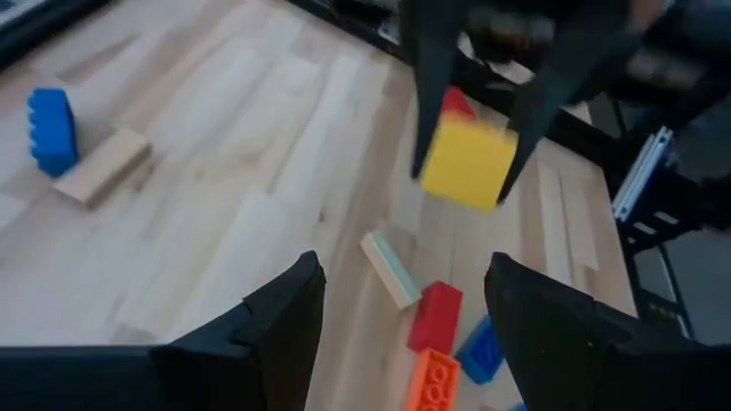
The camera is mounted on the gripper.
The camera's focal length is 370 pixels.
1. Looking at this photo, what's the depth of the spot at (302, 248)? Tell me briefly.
Its depth is about 33.8 centimetres.
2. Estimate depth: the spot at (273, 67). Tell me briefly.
About 44.7 centimetres.
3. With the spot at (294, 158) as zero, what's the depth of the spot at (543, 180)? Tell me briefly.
Roughly 15.7 centimetres farther from the camera.
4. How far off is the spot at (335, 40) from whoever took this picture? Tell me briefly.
Roughly 52.7 centimetres from the viewpoint.
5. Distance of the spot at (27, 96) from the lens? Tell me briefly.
About 31.0 centimetres.
